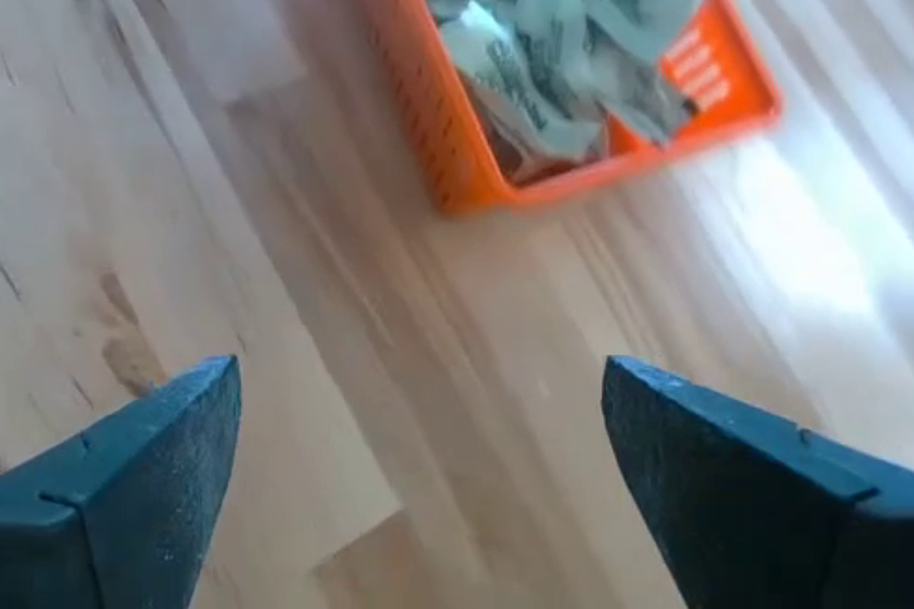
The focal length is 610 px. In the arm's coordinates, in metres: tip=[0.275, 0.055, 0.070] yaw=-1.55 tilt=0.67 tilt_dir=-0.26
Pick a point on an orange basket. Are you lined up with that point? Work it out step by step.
Orange basket: at (713, 66)
Where the gripper would land if lowered straight down: (346, 409)
Gap right in the picture ≈ 0.120 m
Gap up in the picture ≈ 0.115 m
Picture right, in the arm's axes = (cos(yaw), sin(yaw)) = (cos(-1.55), sin(-1.55)) = (0.021, -1.000)
Picture up, in the arm's axes = (-sin(yaw), cos(yaw)) = (1.000, 0.021)
Move = gap right * picture right + gap up * picture up = 0.120 * (0.021, -1.000) + 0.115 * (1.000, 0.021) = (0.118, -0.118) m
Goal = tip + move = (0.275, 0.055) + (0.118, -0.118) = (0.393, -0.063) m
Length of the move = sqrt(0.118^2 + (-0.118)^2) = 0.167 m
Lined up (within 0.02 m)? 0.167 >= 0.02, so no
